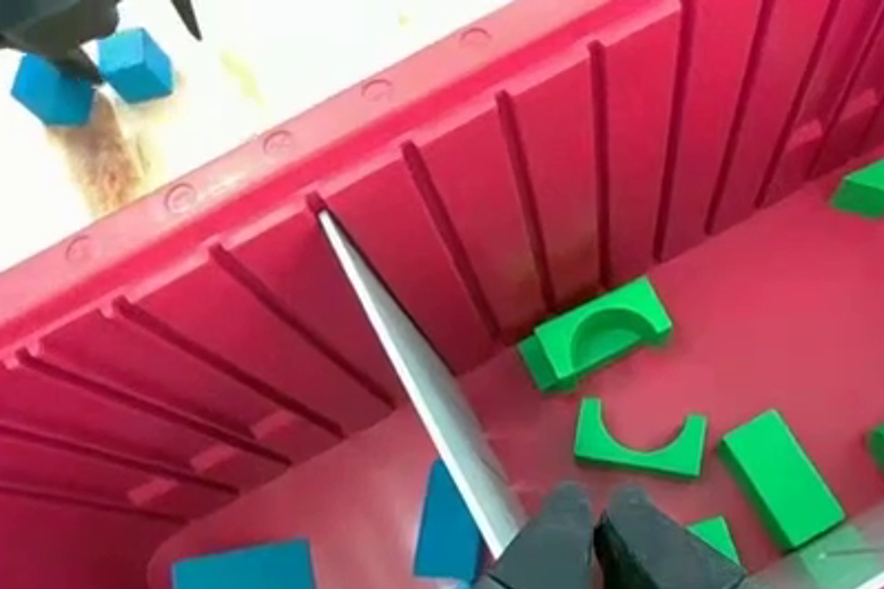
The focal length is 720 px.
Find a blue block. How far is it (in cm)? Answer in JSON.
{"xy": [233, 583], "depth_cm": 36.1}
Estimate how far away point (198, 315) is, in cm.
23.3
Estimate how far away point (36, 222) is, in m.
0.446
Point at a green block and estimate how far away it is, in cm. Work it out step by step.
Position in the image: (798, 508)
Opposite edges: (751, 498), (810, 462)
Size in pixels = √((810 − 751)² + (498 − 462)²) = 69 px
Actual size ≈ 3.3 cm
Distance = focal length × actual size / size in pixels = 720 × 3.3 / 69 = 34.4 cm
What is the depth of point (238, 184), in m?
0.204
